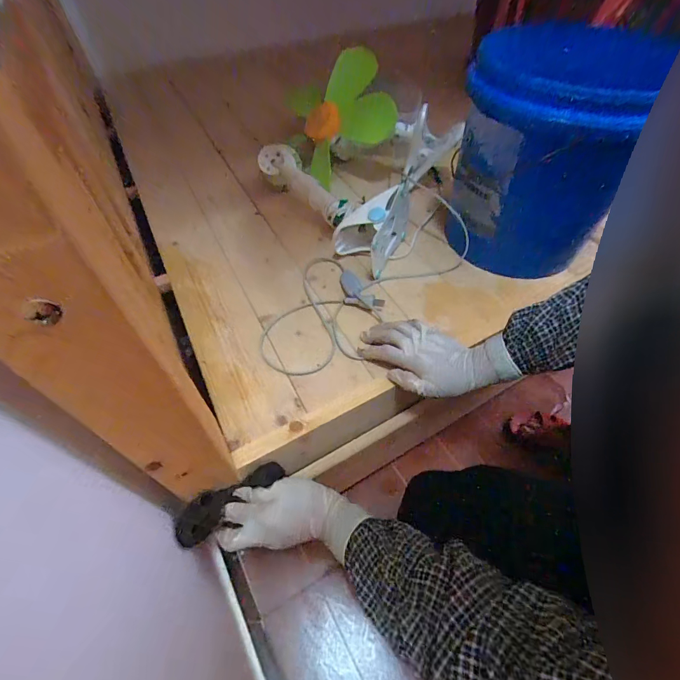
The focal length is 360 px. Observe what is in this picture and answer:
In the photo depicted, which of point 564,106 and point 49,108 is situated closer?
point 564,106

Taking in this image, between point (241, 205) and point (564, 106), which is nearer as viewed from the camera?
point (564, 106)

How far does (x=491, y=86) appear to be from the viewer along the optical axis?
449 mm

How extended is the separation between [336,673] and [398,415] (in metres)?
0.363

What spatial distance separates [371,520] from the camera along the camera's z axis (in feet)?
1.187

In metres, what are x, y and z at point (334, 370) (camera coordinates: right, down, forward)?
(-0.007, 0.041, 0.481)

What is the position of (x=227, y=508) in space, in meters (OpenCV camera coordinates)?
(-0.120, 0.180, 0.387)

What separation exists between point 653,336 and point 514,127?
365mm

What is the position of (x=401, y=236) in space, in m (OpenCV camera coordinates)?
(0.111, -0.185, 0.649)

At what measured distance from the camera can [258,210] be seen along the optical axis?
2.323 ft

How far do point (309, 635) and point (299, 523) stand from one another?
26.5cm

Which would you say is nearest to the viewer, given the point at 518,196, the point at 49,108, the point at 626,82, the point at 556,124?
the point at 626,82

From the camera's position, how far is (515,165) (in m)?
0.470

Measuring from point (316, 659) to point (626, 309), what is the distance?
2.179 feet

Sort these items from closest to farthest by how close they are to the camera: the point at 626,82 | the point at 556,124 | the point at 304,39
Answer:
the point at 626,82 < the point at 556,124 < the point at 304,39

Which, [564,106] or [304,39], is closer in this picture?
[564,106]

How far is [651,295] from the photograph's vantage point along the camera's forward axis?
508 mm

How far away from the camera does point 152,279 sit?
616mm

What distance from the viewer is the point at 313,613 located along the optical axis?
20.98 inches

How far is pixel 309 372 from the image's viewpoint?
480 mm

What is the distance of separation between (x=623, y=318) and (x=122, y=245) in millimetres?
795

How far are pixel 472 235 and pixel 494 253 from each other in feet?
0.149

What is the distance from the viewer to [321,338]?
0.513 meters
